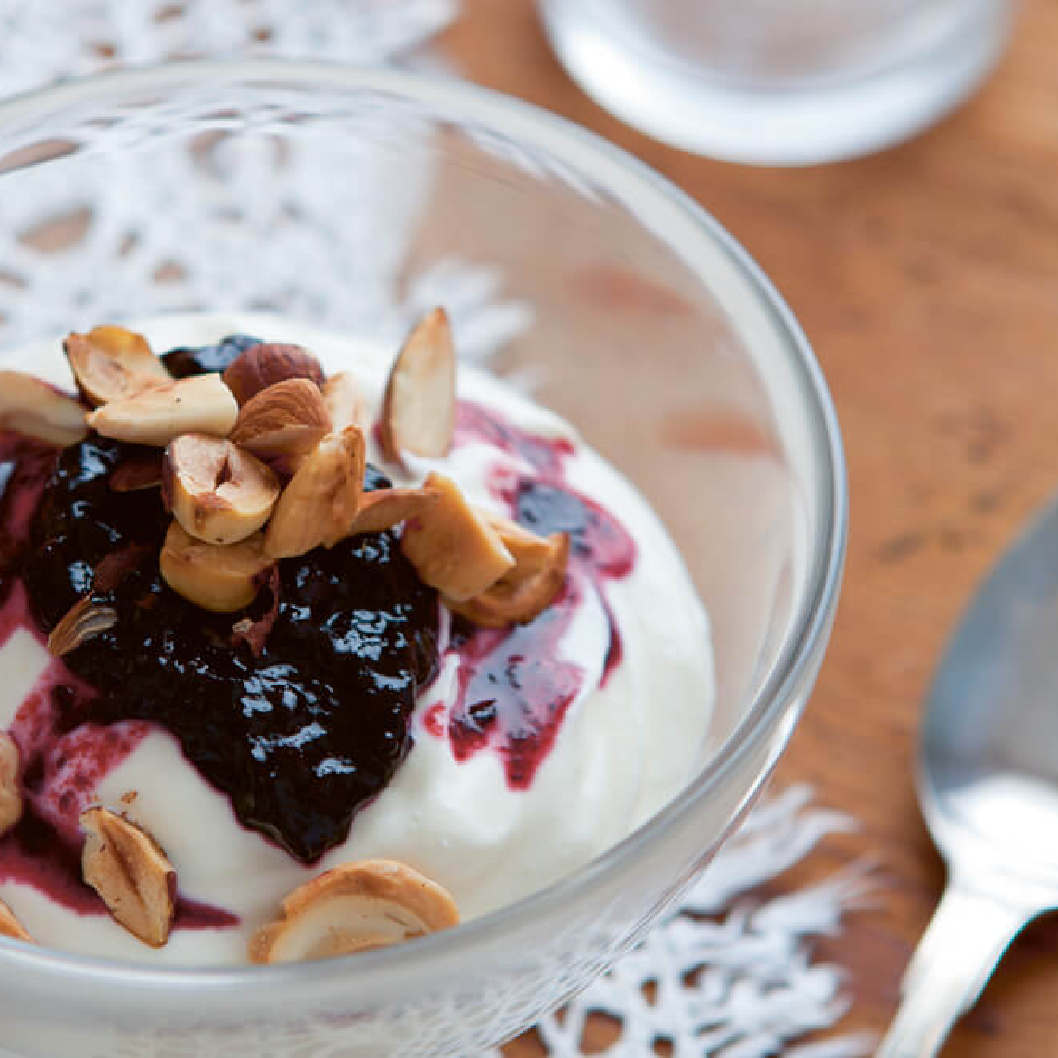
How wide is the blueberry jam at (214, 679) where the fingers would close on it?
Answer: Around 4.1 centimeters
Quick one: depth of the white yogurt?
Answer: Around 24.1 centimeters
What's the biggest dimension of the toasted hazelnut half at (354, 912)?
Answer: Around 1.9 centimeters
